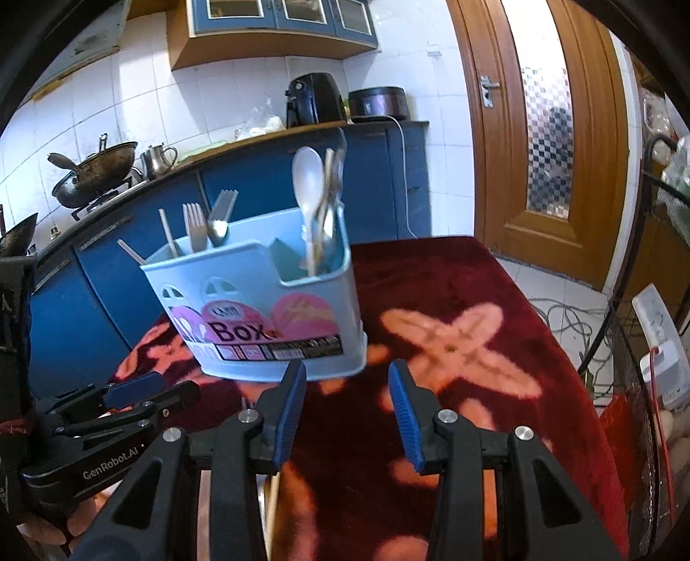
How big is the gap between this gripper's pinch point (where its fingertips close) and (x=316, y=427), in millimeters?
92

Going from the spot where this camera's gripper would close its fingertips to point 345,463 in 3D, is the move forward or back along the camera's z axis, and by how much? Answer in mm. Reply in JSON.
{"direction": "forward", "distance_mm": 31}

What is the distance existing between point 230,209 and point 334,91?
1110mm

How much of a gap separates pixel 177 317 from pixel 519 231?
1538 millimetres

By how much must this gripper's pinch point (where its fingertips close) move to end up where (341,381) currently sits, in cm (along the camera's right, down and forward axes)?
(-0.5, 3.7, 10.1)

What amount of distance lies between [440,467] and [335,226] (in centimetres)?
17.7

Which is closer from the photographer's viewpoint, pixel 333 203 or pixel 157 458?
pixel 157 458

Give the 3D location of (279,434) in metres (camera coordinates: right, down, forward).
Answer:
(-0.020, 0.041, 0.070)

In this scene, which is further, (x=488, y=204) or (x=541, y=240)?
(x=488, y=204)

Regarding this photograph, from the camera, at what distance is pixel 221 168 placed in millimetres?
595

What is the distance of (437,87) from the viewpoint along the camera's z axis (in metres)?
1.028

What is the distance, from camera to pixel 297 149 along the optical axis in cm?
74.8

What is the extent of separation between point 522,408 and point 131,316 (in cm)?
78.3

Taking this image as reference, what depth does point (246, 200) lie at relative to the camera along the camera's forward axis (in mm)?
685

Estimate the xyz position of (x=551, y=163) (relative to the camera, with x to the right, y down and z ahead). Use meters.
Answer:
(1.023, -0.678, 0.885)

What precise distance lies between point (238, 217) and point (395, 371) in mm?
717

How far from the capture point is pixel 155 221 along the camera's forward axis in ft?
1.665

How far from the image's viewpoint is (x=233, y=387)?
9.41 inches

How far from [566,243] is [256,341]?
1.518 metres

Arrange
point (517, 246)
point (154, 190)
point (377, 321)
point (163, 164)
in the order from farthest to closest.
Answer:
point (517, 246)
point (163, 164)
point (154, 190)
point (377, 321)

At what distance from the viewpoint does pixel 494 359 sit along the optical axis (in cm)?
21.2

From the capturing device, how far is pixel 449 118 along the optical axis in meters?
1.111

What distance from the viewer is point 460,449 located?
0.061m

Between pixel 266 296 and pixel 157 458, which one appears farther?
pixel 266 296

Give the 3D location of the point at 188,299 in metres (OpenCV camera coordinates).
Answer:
(-0.136, 0.000, 0.199)

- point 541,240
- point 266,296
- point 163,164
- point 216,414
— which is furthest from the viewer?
point 541,240

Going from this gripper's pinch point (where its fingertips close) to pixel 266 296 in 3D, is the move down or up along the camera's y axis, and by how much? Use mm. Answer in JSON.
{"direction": "up", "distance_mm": 39}
